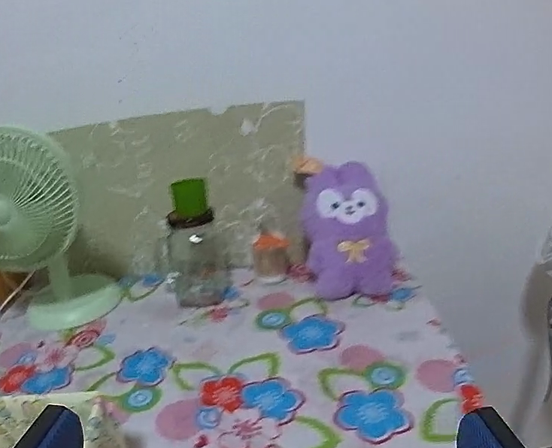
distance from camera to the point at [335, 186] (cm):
72.9
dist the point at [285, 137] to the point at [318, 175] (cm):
8.5
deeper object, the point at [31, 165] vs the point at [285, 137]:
point at [285, 137]
